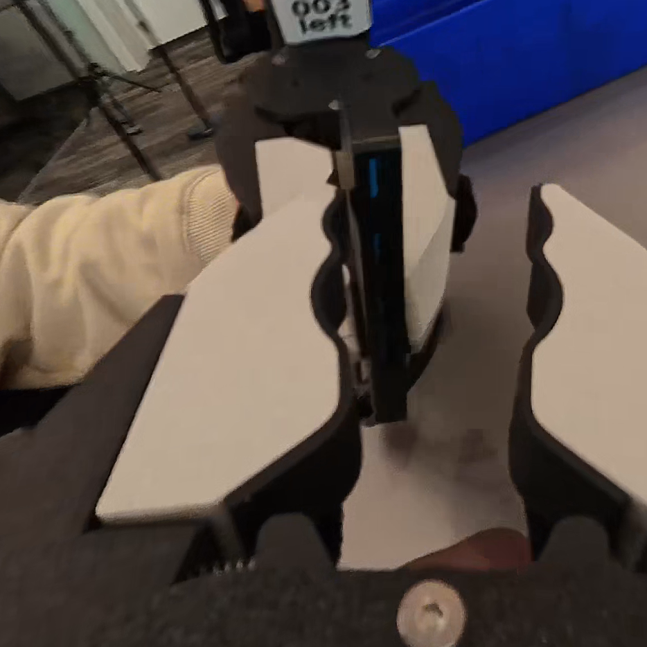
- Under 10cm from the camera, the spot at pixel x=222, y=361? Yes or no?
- Yes.
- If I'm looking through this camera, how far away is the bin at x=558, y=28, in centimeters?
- About 34.2cm.
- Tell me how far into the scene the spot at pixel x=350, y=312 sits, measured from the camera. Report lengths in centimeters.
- About 17.7cm.
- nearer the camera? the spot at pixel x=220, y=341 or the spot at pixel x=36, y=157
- The spot at pixel x=220, y=341.
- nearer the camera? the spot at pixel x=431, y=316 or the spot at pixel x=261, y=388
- The spot at pixel x=261, y=388.
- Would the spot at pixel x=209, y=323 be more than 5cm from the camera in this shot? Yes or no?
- Yes.
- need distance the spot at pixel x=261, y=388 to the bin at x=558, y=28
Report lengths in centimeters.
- About 38.0cm.
